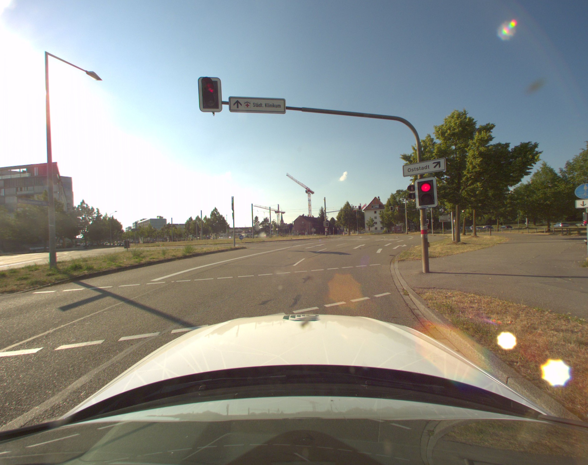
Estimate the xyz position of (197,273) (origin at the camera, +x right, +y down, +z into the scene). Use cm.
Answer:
(-391, 163, 851)

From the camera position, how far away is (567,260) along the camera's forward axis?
8.03 m

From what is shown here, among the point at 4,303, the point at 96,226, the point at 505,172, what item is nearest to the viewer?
the point at 4,303

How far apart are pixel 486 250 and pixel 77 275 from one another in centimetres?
1879

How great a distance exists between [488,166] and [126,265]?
20743 mm

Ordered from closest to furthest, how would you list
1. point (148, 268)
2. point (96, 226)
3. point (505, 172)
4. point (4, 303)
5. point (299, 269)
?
point (4, 303) < point (299, 269) < point (148, 268) < point (505, 172) < point (96, 226)

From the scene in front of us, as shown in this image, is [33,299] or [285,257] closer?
[33,299]

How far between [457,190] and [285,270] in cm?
1486

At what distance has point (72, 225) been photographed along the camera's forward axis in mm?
49827

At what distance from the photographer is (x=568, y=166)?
19.1m

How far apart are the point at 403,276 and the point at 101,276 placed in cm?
1112

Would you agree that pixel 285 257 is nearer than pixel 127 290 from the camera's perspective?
No

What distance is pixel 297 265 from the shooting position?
405 inches

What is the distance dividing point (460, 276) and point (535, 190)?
33699 mm

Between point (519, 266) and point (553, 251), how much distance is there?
16.5 ft

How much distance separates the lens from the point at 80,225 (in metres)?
54.3

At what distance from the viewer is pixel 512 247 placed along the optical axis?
1246 cm

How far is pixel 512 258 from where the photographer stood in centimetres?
910

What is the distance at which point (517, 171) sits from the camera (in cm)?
1265

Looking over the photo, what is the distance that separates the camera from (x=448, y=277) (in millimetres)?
6532

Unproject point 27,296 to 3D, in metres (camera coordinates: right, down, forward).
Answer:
(-7.30, 1.73, 5.92)

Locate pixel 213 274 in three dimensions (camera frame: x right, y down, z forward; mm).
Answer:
(-3203, 1602, 8286)
